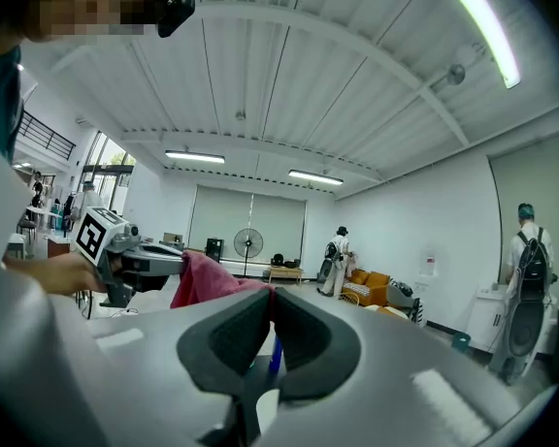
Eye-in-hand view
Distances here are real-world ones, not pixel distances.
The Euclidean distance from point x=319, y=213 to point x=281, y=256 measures 6 feet.
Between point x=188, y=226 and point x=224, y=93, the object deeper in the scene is point x=188, y=226.
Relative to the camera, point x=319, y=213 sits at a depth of 16 feet.
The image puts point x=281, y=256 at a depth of 15 feet.
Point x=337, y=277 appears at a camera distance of 10 feet.
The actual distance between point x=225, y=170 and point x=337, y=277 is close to 13 feet.
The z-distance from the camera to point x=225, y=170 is 13 feet.
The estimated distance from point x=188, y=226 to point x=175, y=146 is 8 feet.
